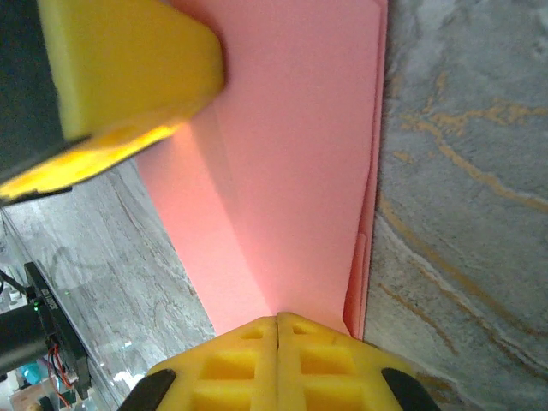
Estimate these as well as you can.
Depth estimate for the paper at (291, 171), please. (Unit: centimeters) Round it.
8 cm
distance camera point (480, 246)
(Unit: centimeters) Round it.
5 cm
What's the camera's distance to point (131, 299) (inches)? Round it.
7 in
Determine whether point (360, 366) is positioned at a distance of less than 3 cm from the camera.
No
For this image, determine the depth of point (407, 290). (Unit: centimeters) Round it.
7 cm
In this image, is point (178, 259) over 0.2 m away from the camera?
No
